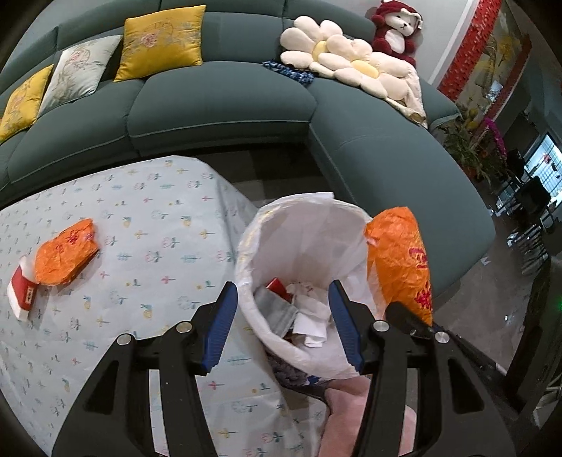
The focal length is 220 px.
**Question:** What depth would a depth sensor at the camera report for point <136, 105>? Answer in a sentence.
**Answer:** That's 21.1in.

**Question:** depth from camera for point <340, 404>
Answer in a sentence.
**Answer:** It's about 9.3in away.

**Question:** Which is at less depth: point <411, 85> or point <407, 134>? Answer in a sentence.
**Answer:** Point <407, 134> sits closer.

**Question:** Need depth of point <350, 173> from the camera. Tell me briefly.
**Answer:** 23.8in.

**Question:** Is it more than 9in from the camera to point <273, 244>? Reply YES or NO.
**Answer:** YES

**Question:** Tell me the distance between the camera and point <385, 59>. Tell me briefly.
**Answer:** 34.5in, roughly.

**Question:** What's the spatial distance between point <411, 85> and point <350, 173>? Tell me briefly.
**Answer:** Around 34.1in.

